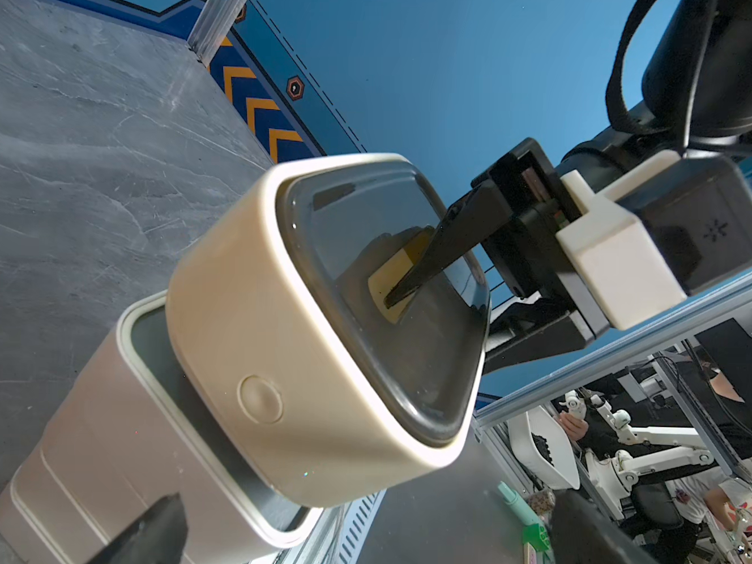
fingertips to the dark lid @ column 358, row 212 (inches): 4.3
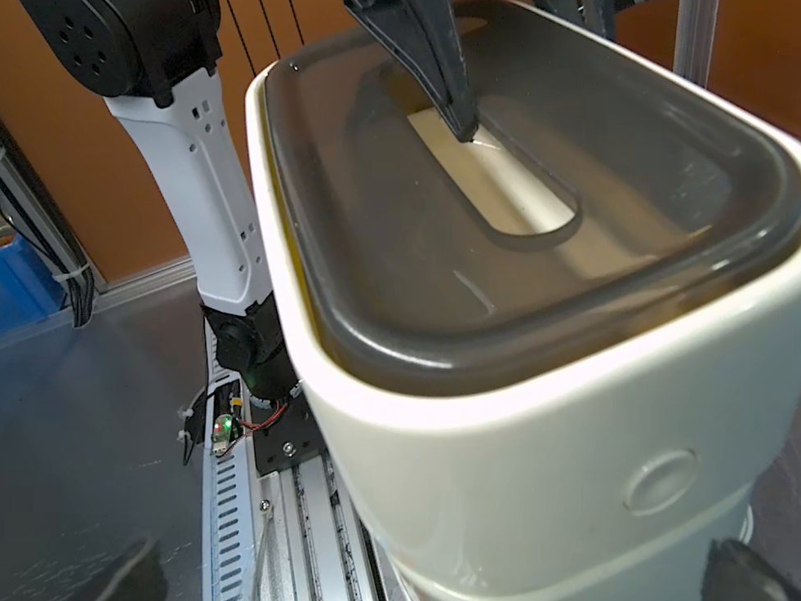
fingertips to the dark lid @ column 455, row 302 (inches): 1.7
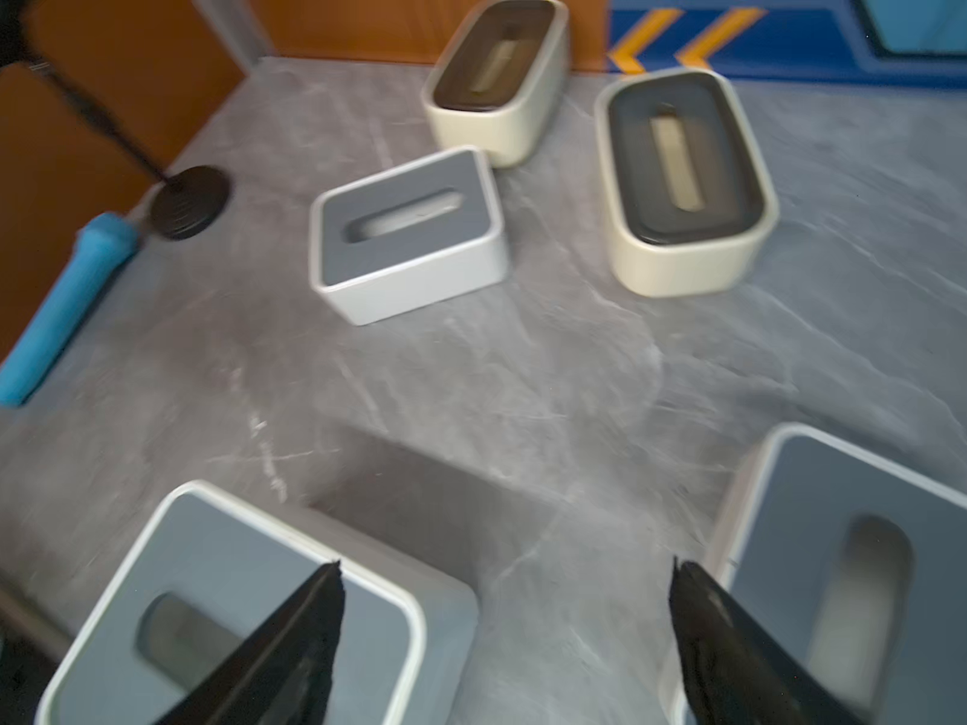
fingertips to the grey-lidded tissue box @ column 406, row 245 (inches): 12.7
